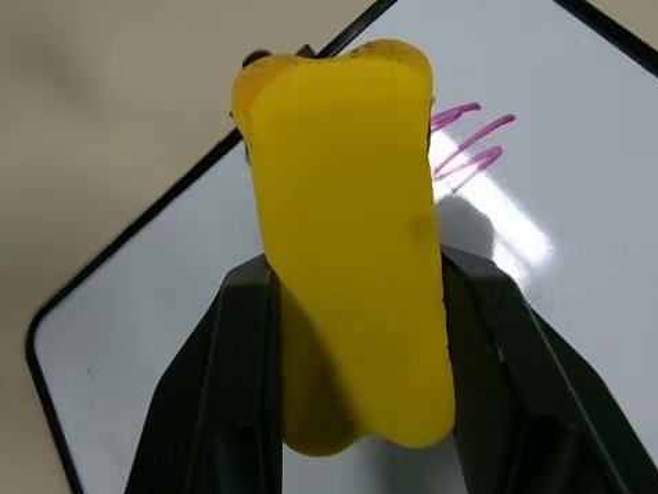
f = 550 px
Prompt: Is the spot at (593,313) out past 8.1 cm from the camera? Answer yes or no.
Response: yes

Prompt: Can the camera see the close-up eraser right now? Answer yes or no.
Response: yes

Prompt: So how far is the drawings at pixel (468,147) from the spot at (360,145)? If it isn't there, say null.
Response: 7.0 cm

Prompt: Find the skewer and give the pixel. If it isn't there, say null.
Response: null

